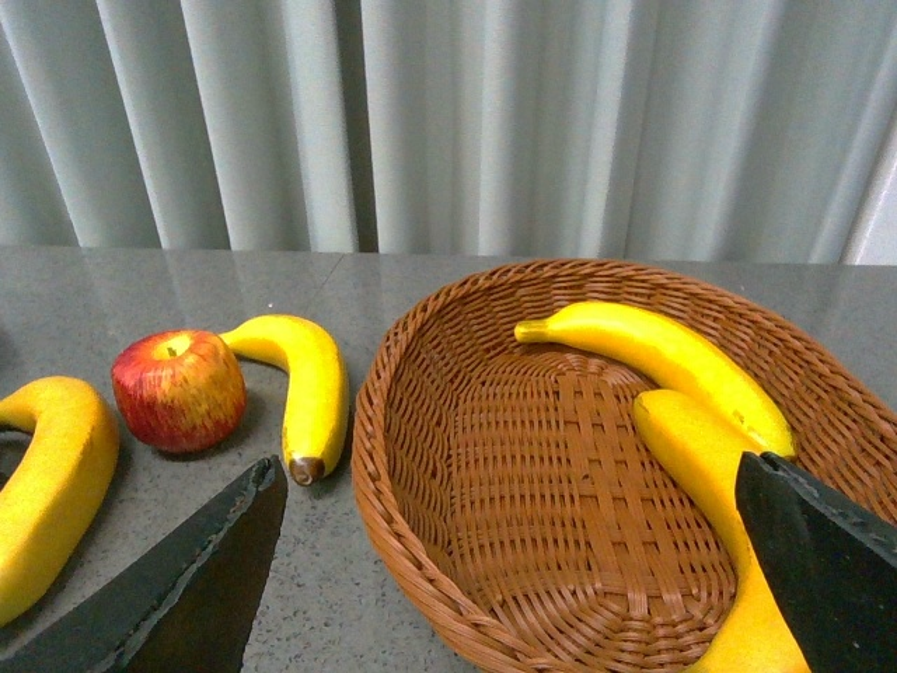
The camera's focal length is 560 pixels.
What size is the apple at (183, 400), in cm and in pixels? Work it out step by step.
Actual size ≈ 7.6 cm
Edges: (161, 333), (200, 450)
Apparent size = √((200 − 161)² + (450 − 333)²) = 123 px
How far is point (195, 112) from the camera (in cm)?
60.9
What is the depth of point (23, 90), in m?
0.599
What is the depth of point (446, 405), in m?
0.352
